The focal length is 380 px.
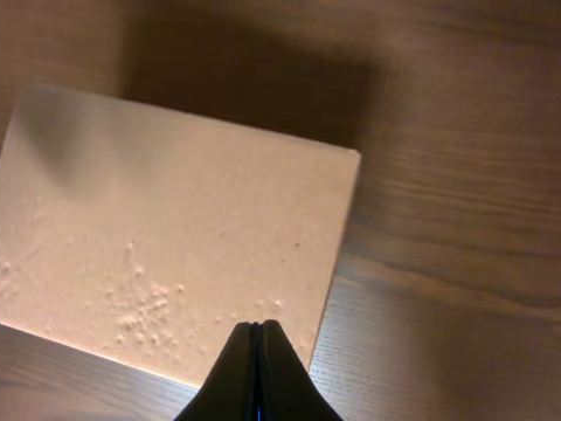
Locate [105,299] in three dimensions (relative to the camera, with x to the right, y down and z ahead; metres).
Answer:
(-0.094, 0.048, 0.199)

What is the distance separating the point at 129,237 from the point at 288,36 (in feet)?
0.60

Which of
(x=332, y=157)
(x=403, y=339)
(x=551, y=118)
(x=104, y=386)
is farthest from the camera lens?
(x=104, y=386)

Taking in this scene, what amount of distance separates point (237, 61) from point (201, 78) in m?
0.03

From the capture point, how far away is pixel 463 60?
0.26 metres

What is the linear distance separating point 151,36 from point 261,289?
0.720 feet

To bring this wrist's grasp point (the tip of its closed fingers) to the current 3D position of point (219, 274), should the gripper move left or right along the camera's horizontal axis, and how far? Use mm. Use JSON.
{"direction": "left", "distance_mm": 27}

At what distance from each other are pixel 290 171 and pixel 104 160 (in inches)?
3.99

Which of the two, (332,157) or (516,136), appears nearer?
(332,157)

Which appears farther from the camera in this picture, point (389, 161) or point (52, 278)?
point (389, 161)

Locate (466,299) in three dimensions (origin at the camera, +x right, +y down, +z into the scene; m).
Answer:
(0.140, 0.067, 0.293)

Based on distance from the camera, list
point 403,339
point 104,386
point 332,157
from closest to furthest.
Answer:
point 332,157, point 403,339, point 104,386

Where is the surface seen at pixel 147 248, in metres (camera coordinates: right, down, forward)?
(-0.071, 0.020, 0.198)

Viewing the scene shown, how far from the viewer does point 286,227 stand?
192 mm

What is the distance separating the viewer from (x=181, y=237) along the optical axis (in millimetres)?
197

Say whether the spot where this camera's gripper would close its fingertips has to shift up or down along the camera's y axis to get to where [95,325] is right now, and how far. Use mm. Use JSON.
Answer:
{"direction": "down", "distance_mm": 28}

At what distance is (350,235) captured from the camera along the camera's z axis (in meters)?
0.30

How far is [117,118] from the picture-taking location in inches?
7.88

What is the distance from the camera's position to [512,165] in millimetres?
272

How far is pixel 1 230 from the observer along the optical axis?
203 millimetres

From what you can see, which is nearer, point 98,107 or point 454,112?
point 98,107

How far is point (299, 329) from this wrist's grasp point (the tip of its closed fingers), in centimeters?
10.0

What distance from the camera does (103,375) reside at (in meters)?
0.35

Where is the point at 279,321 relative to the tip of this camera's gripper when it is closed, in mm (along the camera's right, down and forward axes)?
(5, 21, 97)

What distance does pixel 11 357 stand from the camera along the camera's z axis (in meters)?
0.36

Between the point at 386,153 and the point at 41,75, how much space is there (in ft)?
0.95

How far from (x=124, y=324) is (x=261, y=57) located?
20.5cm
